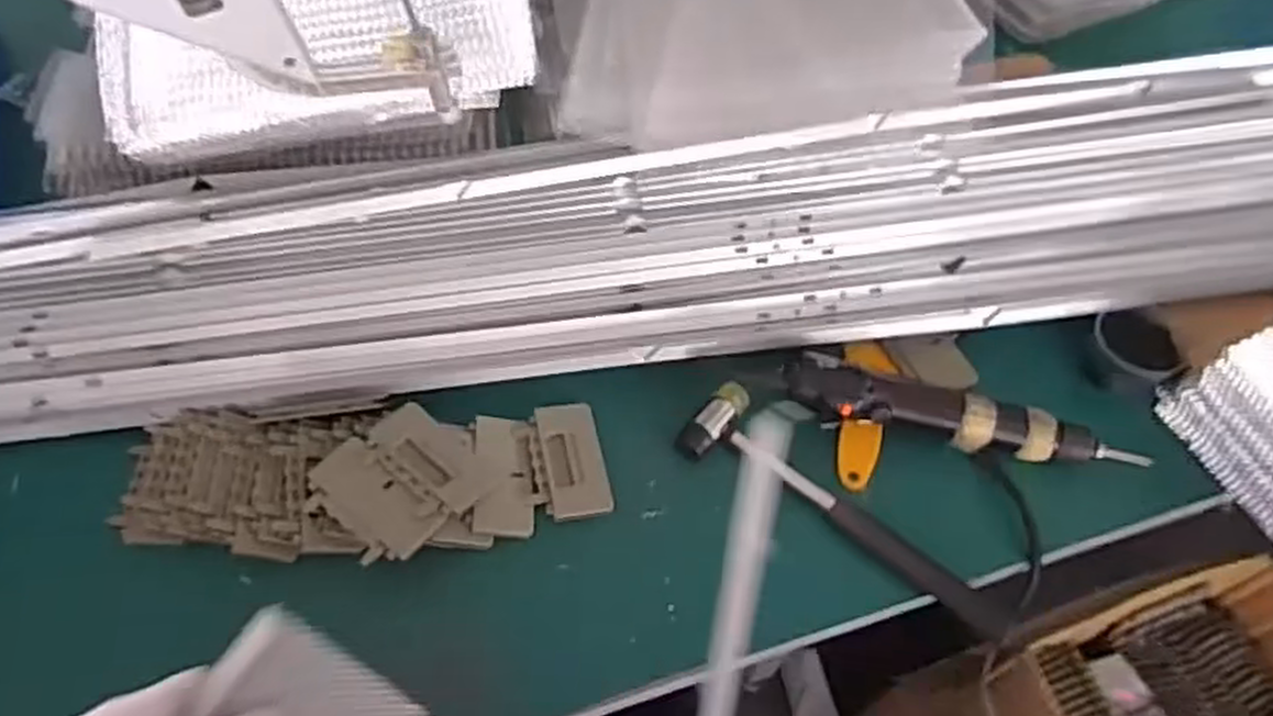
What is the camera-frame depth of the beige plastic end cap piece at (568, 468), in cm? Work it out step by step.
Edges: (563, 404), (583, 517)
Actual span across the view ≈ 8.1 cm
Span in the image = √((583 − 563)² + (517 − 404)²) = 115 px
Focal length ≈ 870 px
Depth = focal length × actual span ÷ span in the image = 870 × 8.1 ÷ 115 = 61.3 cm
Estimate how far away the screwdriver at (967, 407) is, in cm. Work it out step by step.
Edges: (781, 375), (1152, 465)
Actual span across the view ≈ 27.0 cm
Span in the image = √((1152 − 781)² + (465 − 375)²) = 382 px
Depth = focal length × actual span ÷ span in the image = 870 × 27.0 ÷ 382 = 61.5 cm
